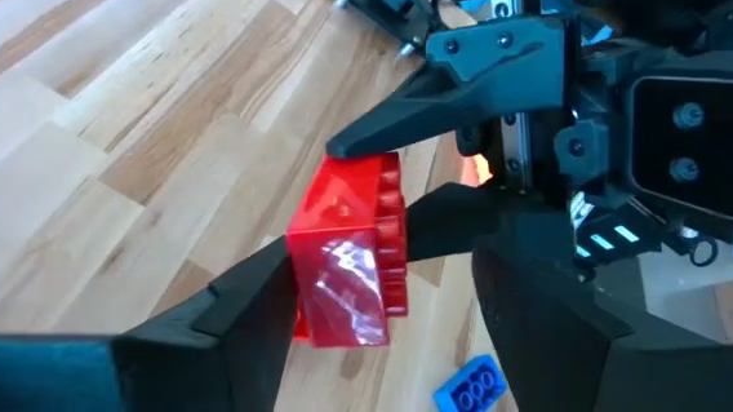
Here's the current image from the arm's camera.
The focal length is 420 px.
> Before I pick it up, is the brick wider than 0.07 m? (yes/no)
No
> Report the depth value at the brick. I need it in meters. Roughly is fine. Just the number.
0.10
